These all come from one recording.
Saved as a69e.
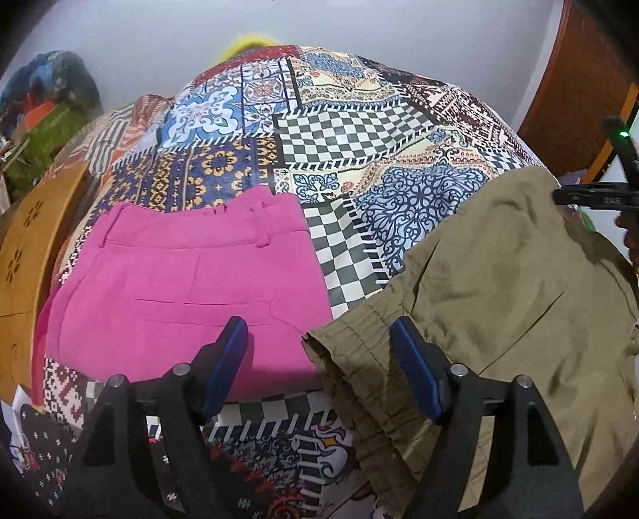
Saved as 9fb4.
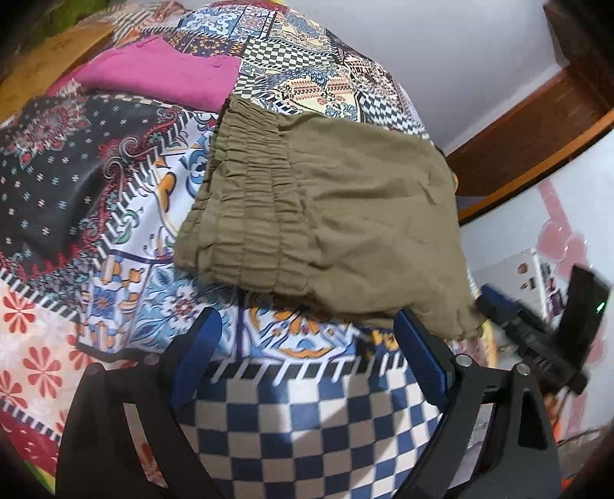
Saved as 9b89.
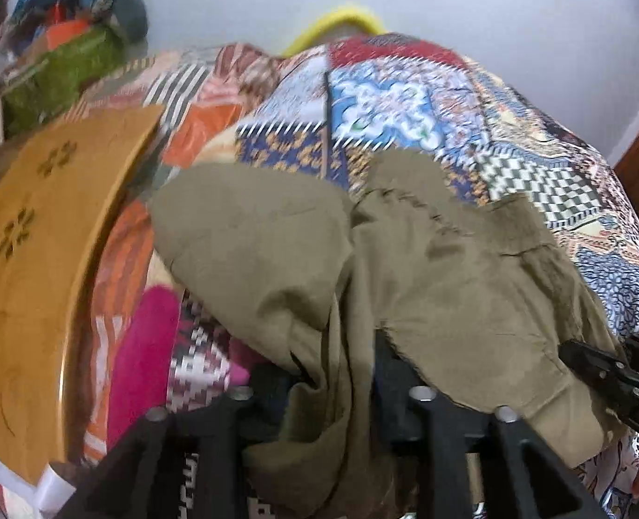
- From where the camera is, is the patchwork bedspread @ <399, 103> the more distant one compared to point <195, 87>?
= No
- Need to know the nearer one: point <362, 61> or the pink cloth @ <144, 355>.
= pink cloth @ <144, 355>
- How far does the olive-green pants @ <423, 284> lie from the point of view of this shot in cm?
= 13.2
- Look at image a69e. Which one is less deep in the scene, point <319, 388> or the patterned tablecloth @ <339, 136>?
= point <319, 388>
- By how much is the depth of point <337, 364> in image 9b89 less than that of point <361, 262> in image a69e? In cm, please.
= 9.9
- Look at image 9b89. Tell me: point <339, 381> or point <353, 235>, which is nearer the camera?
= point <339, 381>
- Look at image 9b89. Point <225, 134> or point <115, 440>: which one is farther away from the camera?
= point <225, 134>
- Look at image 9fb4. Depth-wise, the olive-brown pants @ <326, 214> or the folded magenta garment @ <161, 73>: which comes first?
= olive-brown pants
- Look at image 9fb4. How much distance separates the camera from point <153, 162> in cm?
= 17.2
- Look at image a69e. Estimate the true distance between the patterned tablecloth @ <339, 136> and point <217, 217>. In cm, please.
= 19.3
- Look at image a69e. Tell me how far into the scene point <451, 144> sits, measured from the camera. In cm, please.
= 21.2
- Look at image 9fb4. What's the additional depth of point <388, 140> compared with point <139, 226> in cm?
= 13.0
